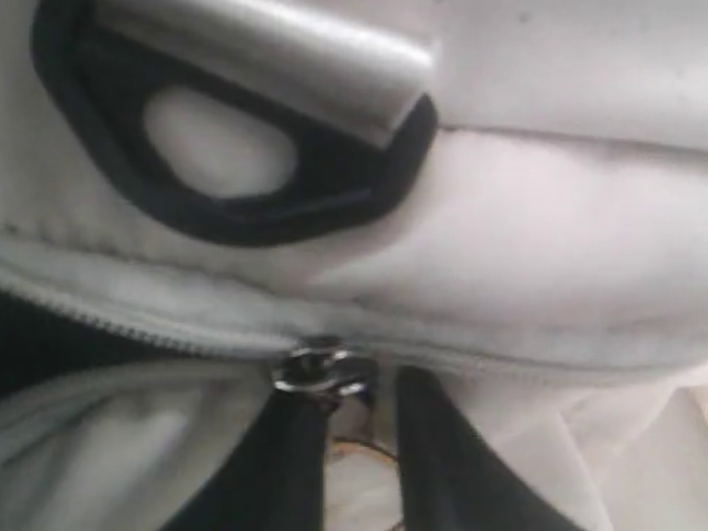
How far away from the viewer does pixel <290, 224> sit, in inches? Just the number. 3.6
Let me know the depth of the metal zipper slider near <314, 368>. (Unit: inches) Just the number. 4.3
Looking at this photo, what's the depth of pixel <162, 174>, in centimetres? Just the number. 9.0
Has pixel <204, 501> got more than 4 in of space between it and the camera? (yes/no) No.
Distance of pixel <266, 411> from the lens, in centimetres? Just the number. 10.3
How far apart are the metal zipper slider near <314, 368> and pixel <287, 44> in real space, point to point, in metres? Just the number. 0.050
